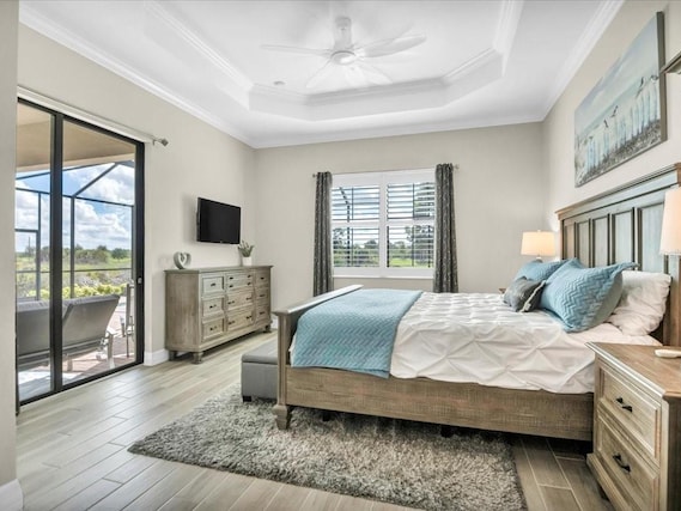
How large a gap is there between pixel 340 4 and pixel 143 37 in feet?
5.20

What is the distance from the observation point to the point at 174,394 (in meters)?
2.98

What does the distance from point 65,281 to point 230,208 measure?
2.23m

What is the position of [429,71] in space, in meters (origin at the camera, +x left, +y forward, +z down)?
(-0.93, 3.98, -1.93)

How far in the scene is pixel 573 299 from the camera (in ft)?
6.87

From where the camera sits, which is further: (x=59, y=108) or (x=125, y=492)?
(x=59, y=108)

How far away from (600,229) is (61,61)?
428cm

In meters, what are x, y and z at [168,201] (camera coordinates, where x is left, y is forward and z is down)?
(1.84, 4.01, -0.57)

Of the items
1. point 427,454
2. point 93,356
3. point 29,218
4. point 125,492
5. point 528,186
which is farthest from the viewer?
point 528,186

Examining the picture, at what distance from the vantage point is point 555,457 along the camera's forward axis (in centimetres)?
207

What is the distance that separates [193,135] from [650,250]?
4352 millimetres

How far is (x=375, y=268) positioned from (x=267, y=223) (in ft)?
5.77

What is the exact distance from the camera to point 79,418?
2538mm

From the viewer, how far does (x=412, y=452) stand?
2.09 m

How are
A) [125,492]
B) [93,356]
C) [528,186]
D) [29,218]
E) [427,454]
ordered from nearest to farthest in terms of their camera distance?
[125,492], [427,454], [29,218], [93,356], [528,186]

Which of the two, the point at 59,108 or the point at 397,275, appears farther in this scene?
the point at 397,275

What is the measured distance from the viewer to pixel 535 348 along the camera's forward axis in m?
2.04

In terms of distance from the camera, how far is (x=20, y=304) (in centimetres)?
272

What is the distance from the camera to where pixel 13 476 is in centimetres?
163

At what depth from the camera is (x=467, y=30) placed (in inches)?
126

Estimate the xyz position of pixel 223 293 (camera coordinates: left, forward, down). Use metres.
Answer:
(1.33, 4.28, 0.44)

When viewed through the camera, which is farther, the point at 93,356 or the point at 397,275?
the point at 397,275

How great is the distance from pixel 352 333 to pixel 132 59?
309 cm
